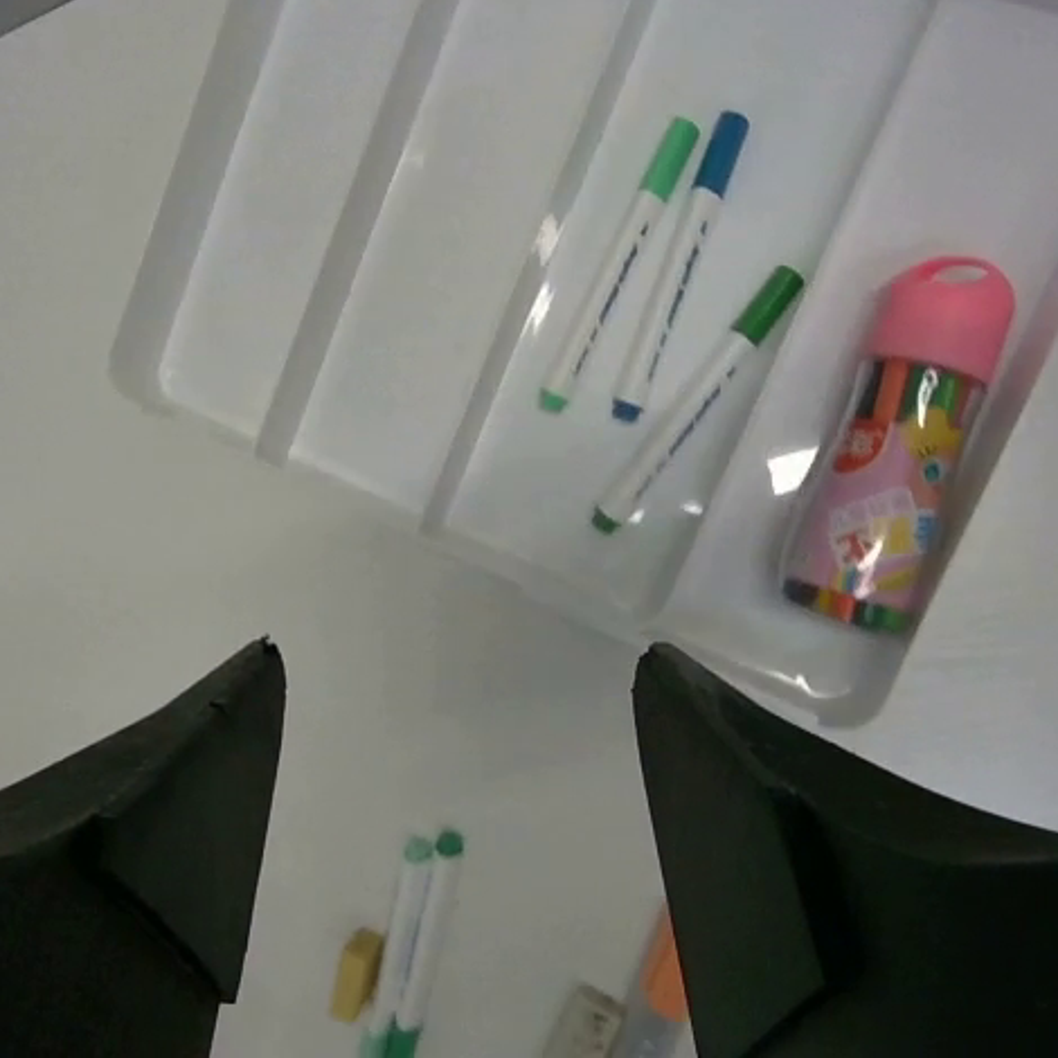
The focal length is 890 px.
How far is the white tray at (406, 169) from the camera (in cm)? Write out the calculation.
True span ≈ 34.8 cm
Opposite edges: (219, 36), (1038, 369)
Span in the image = sqrt((1038 - 219)^2 + (369 - 36)^2) = 884 px
Distance = focal length * true span / span in the image = 890 * 34.8 / 884 = 35.0 cm
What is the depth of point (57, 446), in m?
0.439
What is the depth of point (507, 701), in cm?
38.3
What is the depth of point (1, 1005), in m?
0.061
